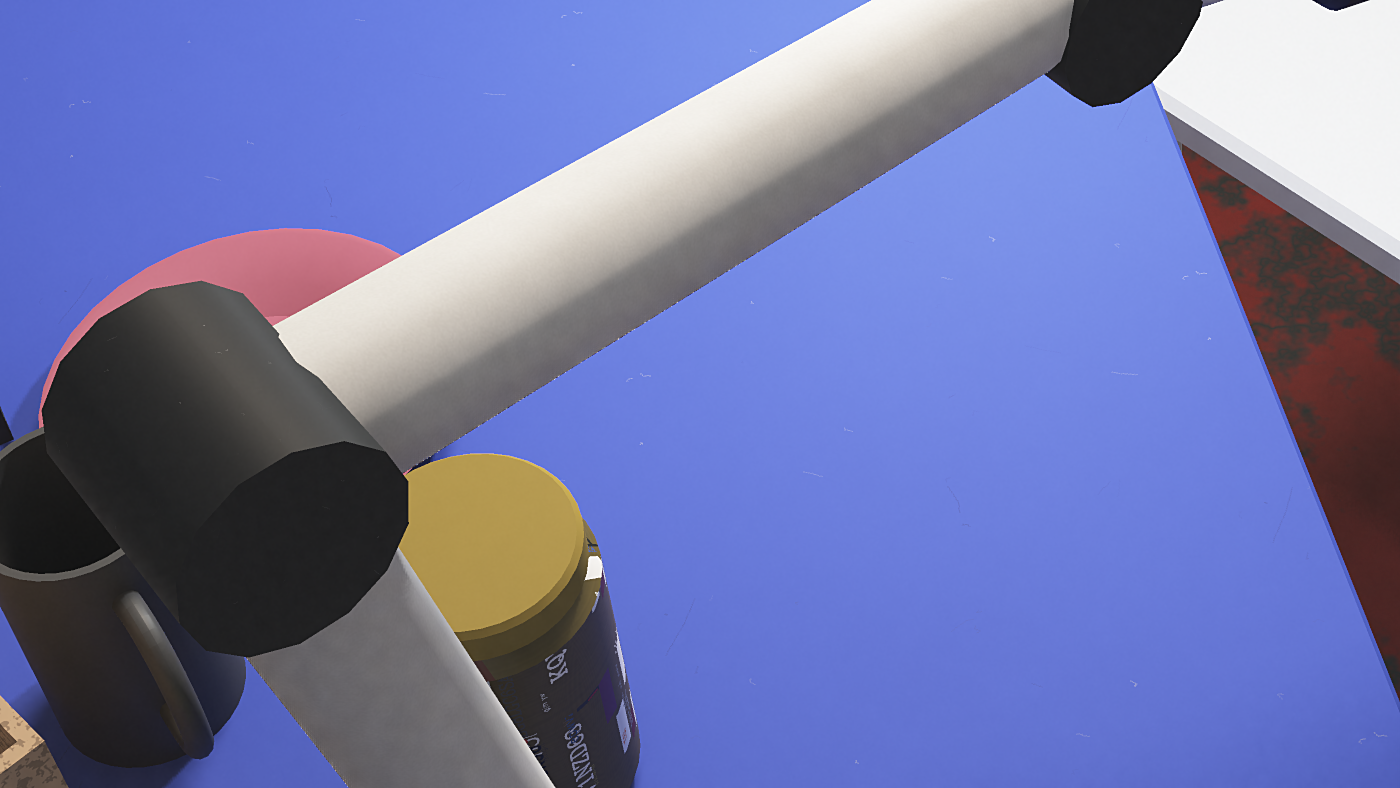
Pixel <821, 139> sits 25.8 in from the camera.
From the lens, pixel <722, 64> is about 45.4 in away.
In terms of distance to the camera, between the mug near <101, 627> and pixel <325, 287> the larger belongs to pixel <325, 287>.
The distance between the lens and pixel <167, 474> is 20.4 in.
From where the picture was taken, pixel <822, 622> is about 37.5 in away.
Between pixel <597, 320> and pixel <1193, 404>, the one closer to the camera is pixel <597, 320>.
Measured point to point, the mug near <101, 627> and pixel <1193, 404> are 16.0 in apart.
